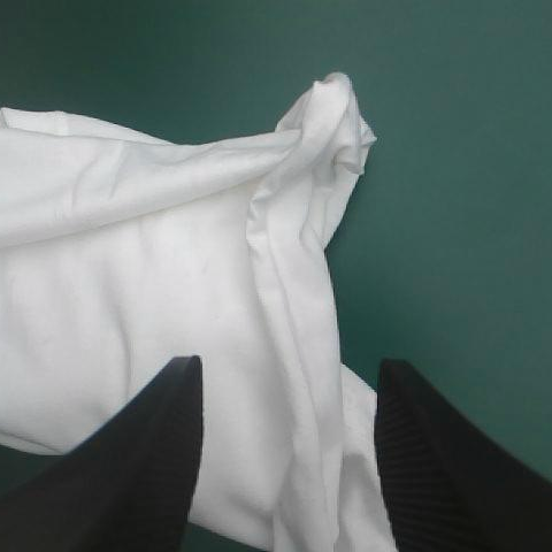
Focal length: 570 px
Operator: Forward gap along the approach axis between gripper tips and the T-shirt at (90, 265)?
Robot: In the gripper's forward direction, the gap from the tips to the T-shirt at (90, 265) measures 11.6 cm.
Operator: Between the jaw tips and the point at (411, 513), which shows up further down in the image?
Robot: In the image, the point at (411, 513) appears further down.
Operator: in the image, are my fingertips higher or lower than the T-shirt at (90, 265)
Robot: In the image, the fingertips appear lower than the T-shirt at (90, 265).
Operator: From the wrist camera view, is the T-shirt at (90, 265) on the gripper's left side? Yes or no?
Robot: Yes
